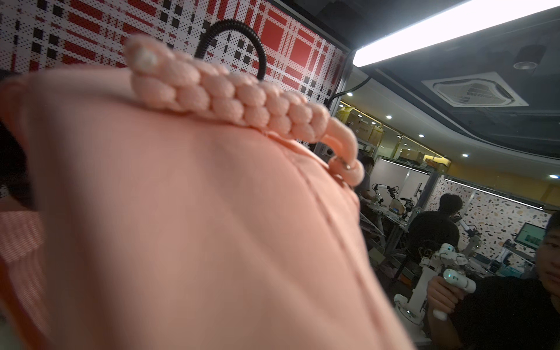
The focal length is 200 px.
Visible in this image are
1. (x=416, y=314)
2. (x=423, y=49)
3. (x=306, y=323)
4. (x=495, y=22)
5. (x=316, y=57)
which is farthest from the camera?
(x=416, y=314)

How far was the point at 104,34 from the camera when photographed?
54.4 centimetres

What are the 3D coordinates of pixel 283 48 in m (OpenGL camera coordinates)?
(0.001, 0.406, -0.686)

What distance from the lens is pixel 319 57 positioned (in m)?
0.731

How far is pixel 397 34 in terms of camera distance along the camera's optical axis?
50.5 cm

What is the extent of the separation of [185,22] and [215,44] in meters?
0.092

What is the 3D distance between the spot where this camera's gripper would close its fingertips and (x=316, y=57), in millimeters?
786

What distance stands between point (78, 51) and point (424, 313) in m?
1.463

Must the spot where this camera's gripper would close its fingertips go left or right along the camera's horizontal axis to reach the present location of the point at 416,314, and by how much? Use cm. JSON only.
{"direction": "right", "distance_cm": 55.6}

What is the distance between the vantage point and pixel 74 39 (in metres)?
0.530

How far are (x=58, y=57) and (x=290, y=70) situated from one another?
0.664 meters

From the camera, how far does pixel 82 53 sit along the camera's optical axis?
0.542m

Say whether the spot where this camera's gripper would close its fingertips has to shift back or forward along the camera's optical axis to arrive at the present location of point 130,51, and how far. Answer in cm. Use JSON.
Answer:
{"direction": "back", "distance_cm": 2.8}

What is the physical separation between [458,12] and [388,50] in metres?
0.179

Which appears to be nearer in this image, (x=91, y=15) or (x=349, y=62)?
(x=91, y=15)

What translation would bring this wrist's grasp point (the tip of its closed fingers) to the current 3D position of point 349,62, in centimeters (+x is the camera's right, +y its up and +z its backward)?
(25.0, 44.0, -64.3)

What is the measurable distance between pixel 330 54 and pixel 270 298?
0.836 meters

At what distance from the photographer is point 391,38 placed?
0.524 metres

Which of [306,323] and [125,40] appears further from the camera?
[125,40]

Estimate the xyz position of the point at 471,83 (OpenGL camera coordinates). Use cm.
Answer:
(242.9, 107.7, -252.9)

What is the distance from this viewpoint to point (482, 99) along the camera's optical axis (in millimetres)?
2693

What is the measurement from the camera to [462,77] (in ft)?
8.352

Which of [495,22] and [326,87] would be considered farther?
[326,87]

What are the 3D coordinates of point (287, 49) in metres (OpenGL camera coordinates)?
(0.016, 0.406, -0.690)

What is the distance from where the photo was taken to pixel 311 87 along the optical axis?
753mm

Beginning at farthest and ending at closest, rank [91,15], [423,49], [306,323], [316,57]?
1. [316,57]
2. [91,15]
3. [423,49]
4. [306,323]

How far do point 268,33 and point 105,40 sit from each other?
1.537 feet
